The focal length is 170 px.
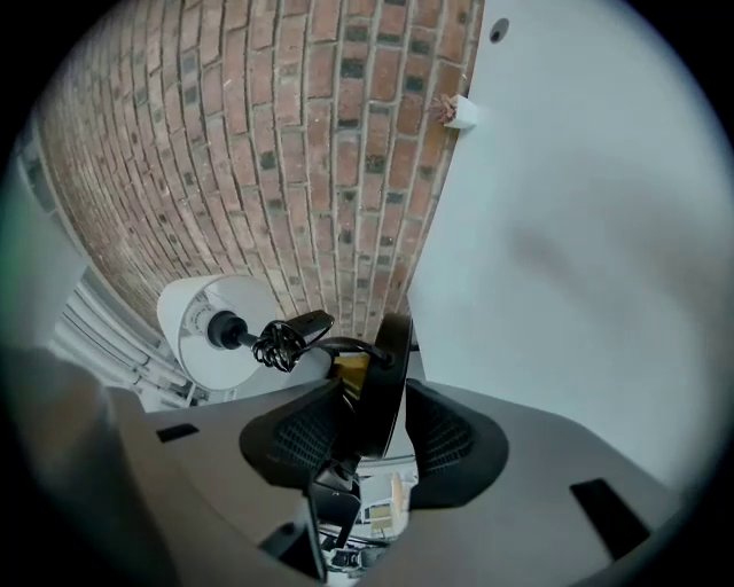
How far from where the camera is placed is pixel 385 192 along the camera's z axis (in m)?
0.369

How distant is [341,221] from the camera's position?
0.419 metres

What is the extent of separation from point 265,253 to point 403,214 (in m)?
0.411

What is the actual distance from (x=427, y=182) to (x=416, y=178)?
0.028m

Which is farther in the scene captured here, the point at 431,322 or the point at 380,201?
the point at 431,322

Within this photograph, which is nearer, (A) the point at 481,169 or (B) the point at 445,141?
(A) the point at 481,169

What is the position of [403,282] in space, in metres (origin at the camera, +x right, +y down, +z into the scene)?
(0.113, -0.040, 0.597)

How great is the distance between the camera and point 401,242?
0.475 metres

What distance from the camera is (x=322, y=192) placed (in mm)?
359

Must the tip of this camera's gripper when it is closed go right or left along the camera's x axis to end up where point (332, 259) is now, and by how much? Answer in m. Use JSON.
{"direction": "left", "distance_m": 0.109}

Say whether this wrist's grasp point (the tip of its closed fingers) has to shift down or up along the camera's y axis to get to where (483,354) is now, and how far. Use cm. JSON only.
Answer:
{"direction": "down", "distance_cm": 4.8}

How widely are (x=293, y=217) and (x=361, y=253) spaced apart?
21.3cm

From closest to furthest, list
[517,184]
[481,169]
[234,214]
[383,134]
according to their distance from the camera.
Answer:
[517,184], [481,169], [383,134], [234,214]

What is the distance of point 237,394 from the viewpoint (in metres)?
0.629

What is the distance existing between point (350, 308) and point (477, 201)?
559 mm

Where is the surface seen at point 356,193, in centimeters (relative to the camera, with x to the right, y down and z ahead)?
(-3.4, -23.4, 36.8)

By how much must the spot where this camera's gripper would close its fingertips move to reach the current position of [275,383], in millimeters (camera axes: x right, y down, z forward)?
(-434, 364, 590)

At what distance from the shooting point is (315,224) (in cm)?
41.8

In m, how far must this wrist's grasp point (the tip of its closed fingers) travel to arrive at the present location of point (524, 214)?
0.265

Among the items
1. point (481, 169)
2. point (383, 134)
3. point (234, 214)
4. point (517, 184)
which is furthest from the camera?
point (234, 214)

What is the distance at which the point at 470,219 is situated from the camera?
0.920 feet

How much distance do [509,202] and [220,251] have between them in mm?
716

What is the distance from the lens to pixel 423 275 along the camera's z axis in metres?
0.496

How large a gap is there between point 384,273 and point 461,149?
395mm

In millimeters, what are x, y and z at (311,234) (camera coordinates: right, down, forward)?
(-160, -161, 440)

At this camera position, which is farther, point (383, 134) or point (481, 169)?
point (383, 134)

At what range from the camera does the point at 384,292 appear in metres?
0.631
